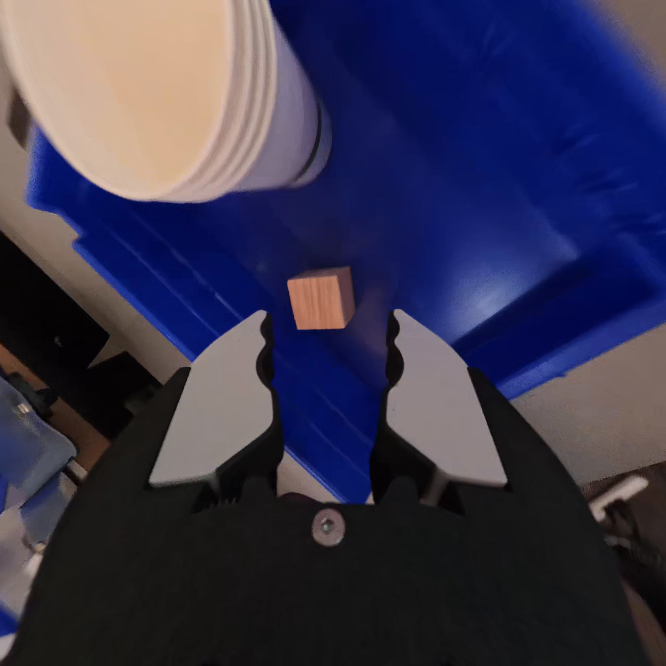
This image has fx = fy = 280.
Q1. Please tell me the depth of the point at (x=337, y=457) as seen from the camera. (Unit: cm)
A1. 19.7 cm.

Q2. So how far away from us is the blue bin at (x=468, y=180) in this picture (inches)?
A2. 7.1 in.

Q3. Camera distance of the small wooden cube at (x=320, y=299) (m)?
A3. 0.199 m.

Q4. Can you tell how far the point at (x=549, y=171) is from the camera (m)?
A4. 0.138 m.

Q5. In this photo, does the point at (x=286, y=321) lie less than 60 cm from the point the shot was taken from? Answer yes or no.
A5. Yes.

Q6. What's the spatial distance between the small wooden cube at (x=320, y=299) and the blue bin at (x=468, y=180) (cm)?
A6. 12.3 cm.

